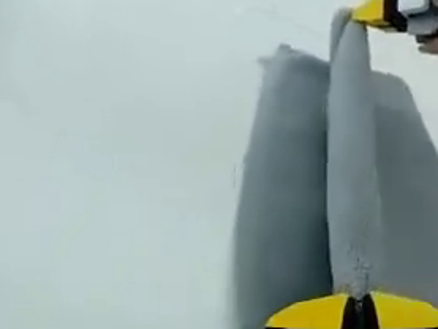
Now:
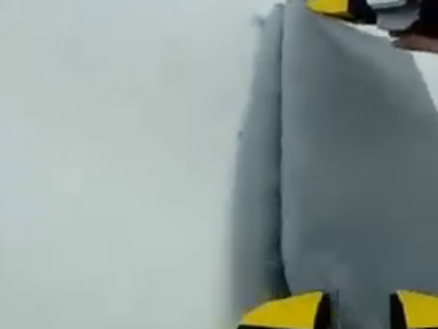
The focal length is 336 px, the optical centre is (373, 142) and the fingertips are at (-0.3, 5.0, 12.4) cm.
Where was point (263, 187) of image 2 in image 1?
[265, 207]
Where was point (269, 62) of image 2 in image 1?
[271, 98]
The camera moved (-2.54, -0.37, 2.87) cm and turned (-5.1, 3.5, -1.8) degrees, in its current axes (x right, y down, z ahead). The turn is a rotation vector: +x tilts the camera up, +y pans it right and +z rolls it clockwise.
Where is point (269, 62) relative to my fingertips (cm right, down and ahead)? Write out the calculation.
Match in image 1: (271, 98)
Lens distortion: too large to triangulate
Depth ≈ 25.9 cm
Right of the camera ≈ -8.5 cm
Down from the camera ≈ -6.5 cm
Offset = (right, down, depth) − fingertips = (-8.5, -6.5, 25.9) − (-0.3, 5.0, 12.4) = (-8.2, -11.5, 13.5) cm
Is that point where the fingertips would close? no
